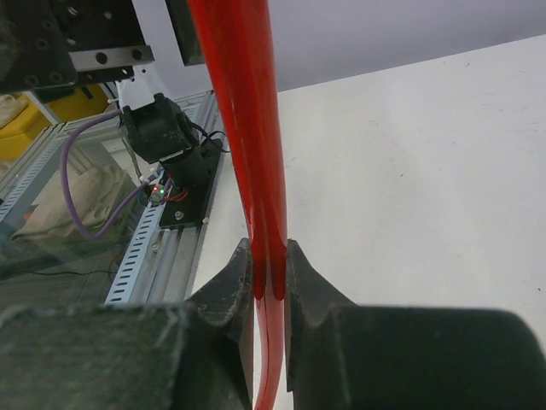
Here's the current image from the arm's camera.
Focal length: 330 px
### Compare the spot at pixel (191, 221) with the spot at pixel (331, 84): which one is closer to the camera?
The spot at pixel (191, 221).

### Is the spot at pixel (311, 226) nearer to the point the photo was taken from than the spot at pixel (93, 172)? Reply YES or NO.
YES.

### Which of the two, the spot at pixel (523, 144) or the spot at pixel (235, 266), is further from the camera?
The spot at pixel (523, 144).

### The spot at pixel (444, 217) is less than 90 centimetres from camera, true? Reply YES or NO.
YES.

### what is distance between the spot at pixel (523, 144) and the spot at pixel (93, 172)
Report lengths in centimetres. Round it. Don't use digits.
Ninety-eight centimetres.

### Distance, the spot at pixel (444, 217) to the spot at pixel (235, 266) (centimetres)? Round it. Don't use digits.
Thirty-four centimetres.

